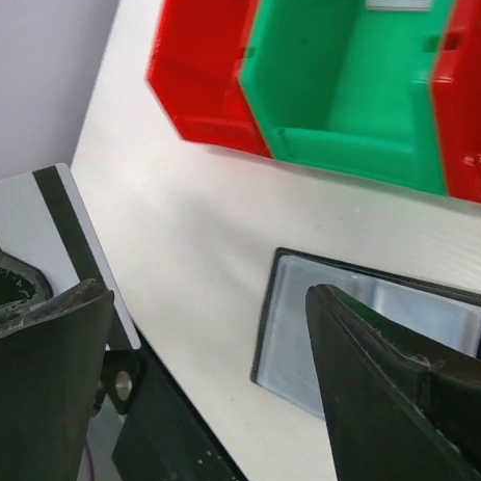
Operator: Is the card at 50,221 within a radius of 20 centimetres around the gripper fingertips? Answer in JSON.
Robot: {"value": true}
